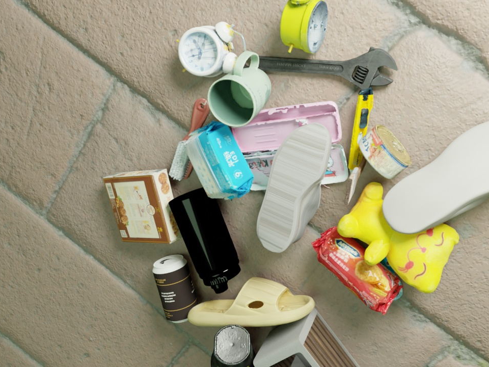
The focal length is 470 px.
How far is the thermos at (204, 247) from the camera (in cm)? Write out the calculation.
Edges: (187, 192), (227, 288)
Physical size across the view ~ 20.4 cm
Apparent size = sqrt((227 - 187)**2 + (288 - 192)**2) = 104 px
Distance from the camera = focal length * physical size / apparent size = 470 * 20.4 / 104 = 92.2 cm
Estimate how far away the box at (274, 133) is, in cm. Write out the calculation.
Edges: (234, 137), (341, 122)
Physical size across the view ~ 19.4 cm
Apparent size = sqrt((341 - 234)**2 + (137 - 122)**2) = 108 px
Distance from the camera = focal length * physical size / apparent size = 470 * 19.4 / 108 = 84.4 cm
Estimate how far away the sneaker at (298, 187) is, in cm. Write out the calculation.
Edges: (311, 122), (277, 252)
Physical size across the view ~ 23.5 cm
Apparent size = sqrt((311 - 277)**2 + (252 - 122)**2) = 134 px
Distance from the camera = focal length * physical size / apparent size = 470 * 23.5 / 134 = 82.4 cm
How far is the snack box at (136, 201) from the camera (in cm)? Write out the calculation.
Edges: (108, 197), (173, 197)
Physical size across the view ~ 13.1 cm
Apparent size = 173 - 108 = 65 px
Distance from the camera = focal length * physical size / apparent size = 470 * 13.1 / 65 = 94.7 cm
